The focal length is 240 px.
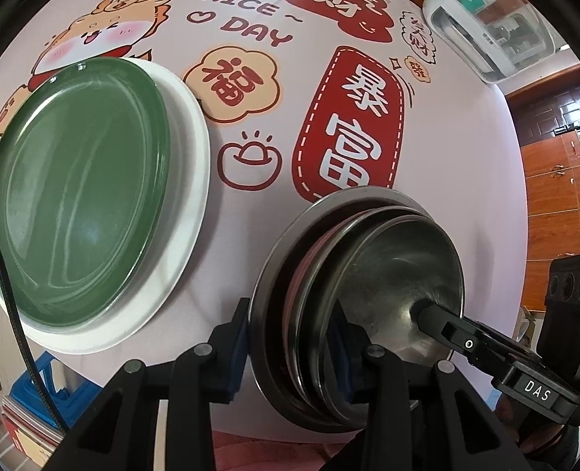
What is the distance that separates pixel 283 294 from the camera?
0.100 m

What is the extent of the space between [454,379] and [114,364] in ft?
0.647

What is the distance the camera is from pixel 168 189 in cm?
12.3

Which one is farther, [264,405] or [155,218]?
[264,405]

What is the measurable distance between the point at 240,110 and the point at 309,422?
211 mm

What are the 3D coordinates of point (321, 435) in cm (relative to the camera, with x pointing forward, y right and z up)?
(16.0, 3.0, -18.0)

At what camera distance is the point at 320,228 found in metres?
0.107

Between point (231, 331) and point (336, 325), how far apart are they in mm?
43

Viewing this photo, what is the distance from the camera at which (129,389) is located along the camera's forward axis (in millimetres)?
50

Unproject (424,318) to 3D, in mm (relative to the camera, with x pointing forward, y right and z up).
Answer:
(128, 86, -52)

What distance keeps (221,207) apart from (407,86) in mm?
268

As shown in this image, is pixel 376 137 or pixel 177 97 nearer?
pixel 177 97

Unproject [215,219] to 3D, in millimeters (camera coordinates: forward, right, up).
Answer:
(152, -49, 11)

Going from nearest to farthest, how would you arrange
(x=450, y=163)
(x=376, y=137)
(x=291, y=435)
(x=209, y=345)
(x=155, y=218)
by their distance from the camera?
(x=209, y=345) → (x=155, y=218) → (x=291, y=435) → (x=376, y=137) → (x=450, y=163)

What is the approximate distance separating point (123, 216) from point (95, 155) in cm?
4.6

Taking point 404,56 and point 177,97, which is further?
point 404,56

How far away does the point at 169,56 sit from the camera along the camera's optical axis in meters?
0.148

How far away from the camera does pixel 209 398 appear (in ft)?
0.200

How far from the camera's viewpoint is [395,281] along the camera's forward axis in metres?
0.134

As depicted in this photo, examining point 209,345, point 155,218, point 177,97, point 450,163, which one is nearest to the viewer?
point 209,345

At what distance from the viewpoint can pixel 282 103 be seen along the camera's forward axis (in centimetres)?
17.4

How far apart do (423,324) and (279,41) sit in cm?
27.4

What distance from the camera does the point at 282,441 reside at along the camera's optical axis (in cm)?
15.0
